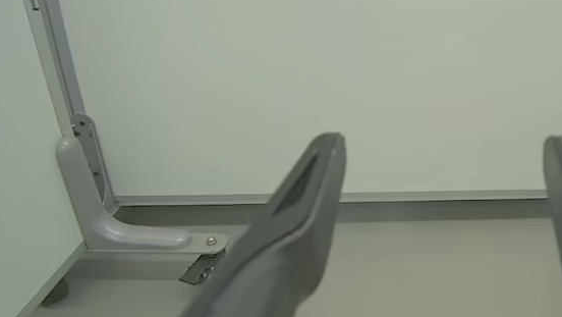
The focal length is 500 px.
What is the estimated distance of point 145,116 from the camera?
3.018 ft

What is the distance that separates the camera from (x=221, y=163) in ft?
3.088

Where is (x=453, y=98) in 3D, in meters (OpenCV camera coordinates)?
(0.287, -0.101, 0.806)

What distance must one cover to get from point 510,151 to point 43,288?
2.446ft

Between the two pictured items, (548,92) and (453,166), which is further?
(453,166)

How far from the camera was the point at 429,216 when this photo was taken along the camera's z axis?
3.137ft

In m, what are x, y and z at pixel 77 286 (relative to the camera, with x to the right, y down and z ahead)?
(-0.316, 0.205, 0.936)

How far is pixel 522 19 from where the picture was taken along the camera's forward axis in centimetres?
72.1

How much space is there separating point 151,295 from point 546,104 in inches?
28.50

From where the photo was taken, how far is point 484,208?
946mm

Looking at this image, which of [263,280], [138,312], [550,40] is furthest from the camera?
[138,312]

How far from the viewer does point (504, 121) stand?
808 mm

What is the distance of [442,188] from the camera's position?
2.927ft

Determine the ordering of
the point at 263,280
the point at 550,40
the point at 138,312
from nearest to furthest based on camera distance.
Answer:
the point at 263,280 → the point at 550,40 → the point at 138,312

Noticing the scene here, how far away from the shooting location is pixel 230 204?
982 millimetres

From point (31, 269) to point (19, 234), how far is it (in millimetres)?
56

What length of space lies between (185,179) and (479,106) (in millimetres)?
534

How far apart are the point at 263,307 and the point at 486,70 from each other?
792mm

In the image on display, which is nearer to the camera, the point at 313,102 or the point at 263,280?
the point at 263,280

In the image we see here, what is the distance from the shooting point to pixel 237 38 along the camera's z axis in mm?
825

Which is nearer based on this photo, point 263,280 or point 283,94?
point 263,280

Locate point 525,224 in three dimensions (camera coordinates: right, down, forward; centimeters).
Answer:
(46.2, 13.3, 89.0)

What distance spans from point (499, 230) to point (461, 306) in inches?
8.31
